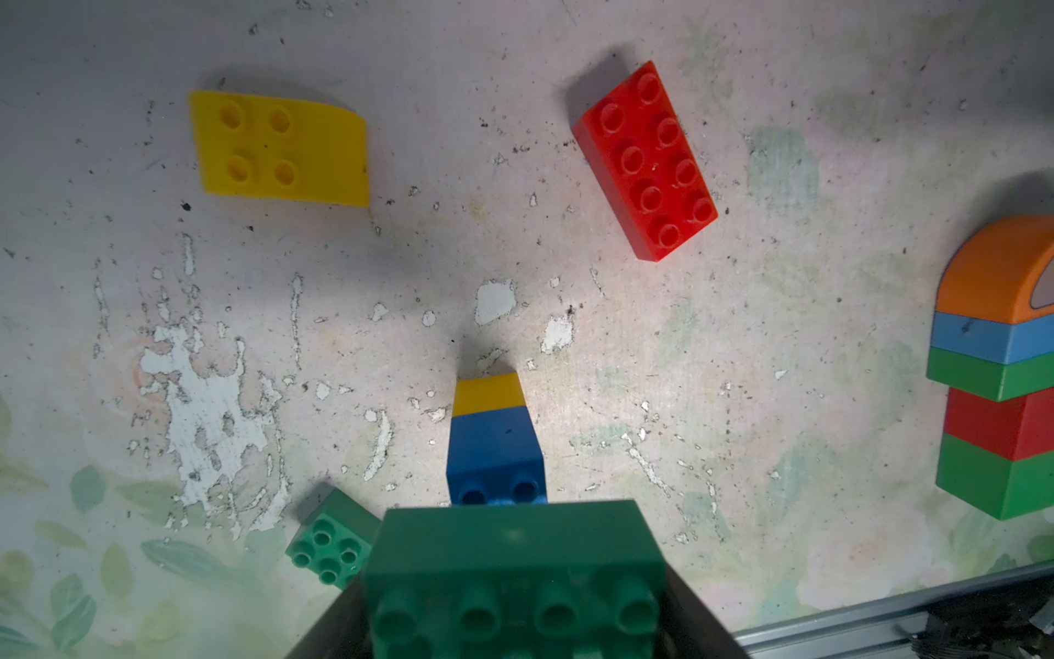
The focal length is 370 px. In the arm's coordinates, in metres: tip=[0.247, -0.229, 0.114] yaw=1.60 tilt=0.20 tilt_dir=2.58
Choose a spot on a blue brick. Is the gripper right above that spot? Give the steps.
Blue brick: pixel (493, 451)
Spot straight below the gripper: (504, 478)
Error right in the picture ≈ -0.003 m
Error up in the picture ≈ 0.005 m
Picture right, in the arm's axes = (cos(yaw), sin(yaw)) = (cos(1.60), sin(1.60)) = (-0.029, 1.000)
Picture up, in the arm's axes = (-sin(yaw), cos(yaw)) = (-1.000, -0.029)
Move = error right × picture right + error up × picture up = -0.003 × (-0.029, 1.000) + 0.005 × (-1.000, -0.029) = (-0.005, -0.003) m
Goal = tip + move = (0.247, -0.229) + (-0.005, -0.003) = (0.242, -0.232) m
Length of the move = √((-0.005)² + (-0.003)²) = 0.006 m
Lined up (within 0.02 m)? 0.006 < 0.02, so yes
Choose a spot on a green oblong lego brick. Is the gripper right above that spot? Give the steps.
Green oblong lego brick: pixel (514, 570)
Spot straight below the gripper: (504, 478)
Error right in the picture ≈ -0.003 m
Error up in the picture ≈ 0.022 m (measured in the arm's xy plane; from this camera angle, the point appears below the landing spot)
Picture right, in the arm's axes = (cos(yaw), sin(yaw)) = (cos(1.60), sin(1.60)) = (-0.029, 1.000)
Picture up, in the arm's axes = (-sin(yaw), cos(yaw)) = (-1.000, -0.029)
Move = error right × picture right + error up × picture up = -0.003 × (-0.029, 1.000) + 0.022 × (-1.000, -0.029) = (-0.022, -0.004) m
Goal = tip + move = (0.247, -0.229) + (-0.022, -0.004) = (0.225, -0.233) m
Length of the move = √((-0.022)² + (-0.004)²) = 0.022 m
Lined up (within 0.02 m)? 0.022 ≥ 0.02, so no
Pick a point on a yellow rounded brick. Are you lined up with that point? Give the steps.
Yellow rounded brick: pixel (279, 149)
Spot straight below the gripper: (504, 478)
Error right in the picture ≈ -0.079 m
Error up in the picture ≈ 0.103 m
Picture right, in the arm's axes = (cos(yaw), sin(yaw)) = (cos(1.60), sin(1.60)) = (-0.029, 1.000)
Picture up, in the arm's axes = (-sin(yaw), cos(yaw)) = (-1.000, -0.029)
Move = error right × picture right + error up × picture up = -0.079 × (-0.029, 1.000) + 0.103 × (-1.000, -0.029) = (-0.101, -0.082) m
Goal = tip + move = (0.247, -0.229) + (-0.101, -0.082) = (0.146, -0.311) m
Length of the move = √((-0.101)² + (-0.082)²) = 0.130 m
Lined up (within 0.02 m)? 0.130 ≥ 0.02, so no
